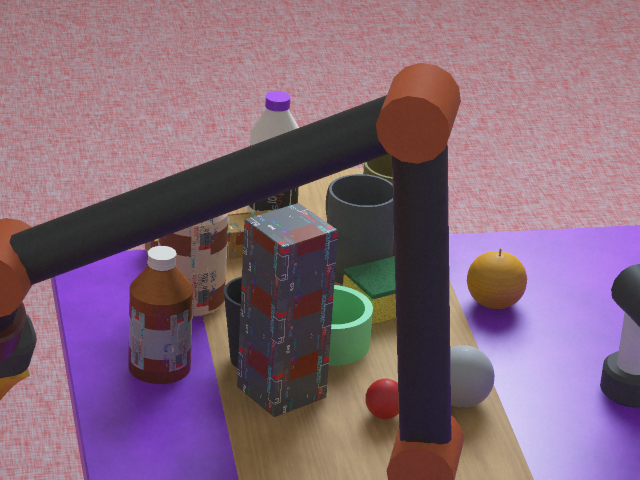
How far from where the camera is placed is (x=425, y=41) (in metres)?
4.759

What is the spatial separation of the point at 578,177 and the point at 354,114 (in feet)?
8.291

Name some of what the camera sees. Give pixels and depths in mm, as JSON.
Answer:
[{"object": "box", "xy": [286, 308], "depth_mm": 2144}, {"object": "mug", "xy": [360, 220], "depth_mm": 2402}]

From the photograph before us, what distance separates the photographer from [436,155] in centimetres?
173.3

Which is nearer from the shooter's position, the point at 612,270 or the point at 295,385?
the point at 295,385

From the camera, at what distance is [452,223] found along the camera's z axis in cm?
402.8

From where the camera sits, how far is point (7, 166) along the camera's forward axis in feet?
13.538

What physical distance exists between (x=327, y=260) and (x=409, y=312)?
335 mm

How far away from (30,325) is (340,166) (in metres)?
0.358

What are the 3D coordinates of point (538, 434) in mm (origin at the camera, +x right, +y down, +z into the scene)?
(231, 206, 2207)

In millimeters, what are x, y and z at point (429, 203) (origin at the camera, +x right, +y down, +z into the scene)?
(93, -31, 1771)

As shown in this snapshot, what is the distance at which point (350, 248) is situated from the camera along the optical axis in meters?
2.423

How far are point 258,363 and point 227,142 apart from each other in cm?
209.8

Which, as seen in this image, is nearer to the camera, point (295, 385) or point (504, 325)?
point (295, 385)

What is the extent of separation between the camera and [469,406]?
2.225 m

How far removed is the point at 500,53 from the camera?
4726 millimetres

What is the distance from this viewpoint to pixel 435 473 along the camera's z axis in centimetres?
188.8

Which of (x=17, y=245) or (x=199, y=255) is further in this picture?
(x=199, y=255)
